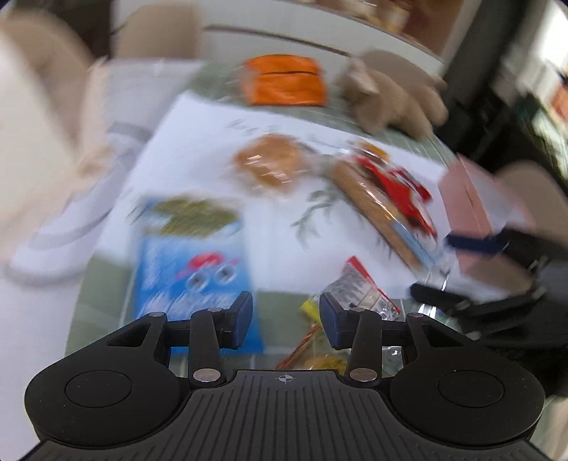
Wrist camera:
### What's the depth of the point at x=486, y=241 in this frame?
Roughly 19.4 centimetres.

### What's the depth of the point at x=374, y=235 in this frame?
Roughly 27.9 centimetres.

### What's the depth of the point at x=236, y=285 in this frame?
Roughly 19.2 centimetres.

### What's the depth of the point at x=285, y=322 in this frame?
Roughly 19.5 centimetres.

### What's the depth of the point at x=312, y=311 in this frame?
Roughly 20.2 centimetres.

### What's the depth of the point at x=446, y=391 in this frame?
Roughly 4.7 centimetres.

